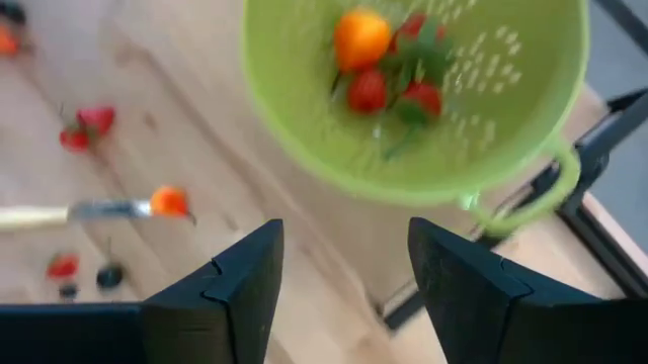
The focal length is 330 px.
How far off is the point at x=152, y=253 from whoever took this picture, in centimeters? 34.9 cm
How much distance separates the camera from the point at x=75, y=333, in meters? 0.034 m
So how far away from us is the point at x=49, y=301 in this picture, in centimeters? 34.4 cm
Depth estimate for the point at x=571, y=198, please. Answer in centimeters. 32.5 cm
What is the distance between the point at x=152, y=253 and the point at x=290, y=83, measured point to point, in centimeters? 27.6 cm
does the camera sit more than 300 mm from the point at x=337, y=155 nope
